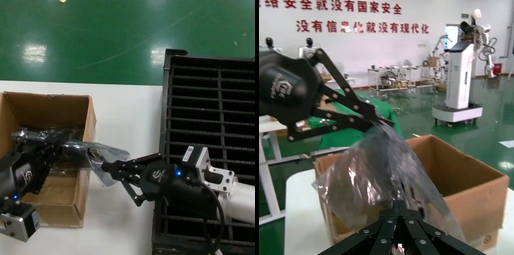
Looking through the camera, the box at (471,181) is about 0.5 m away.
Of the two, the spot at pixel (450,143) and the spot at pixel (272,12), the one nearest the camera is the spot at pixel (450,143).
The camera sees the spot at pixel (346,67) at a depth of 6.1 m.
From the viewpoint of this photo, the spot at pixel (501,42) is 7.2 m away.
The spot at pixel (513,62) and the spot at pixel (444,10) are 3.0 m apart.
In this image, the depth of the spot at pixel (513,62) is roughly 7.1 m.
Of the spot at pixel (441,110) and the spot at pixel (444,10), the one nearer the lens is the spot at pixel (441,110).
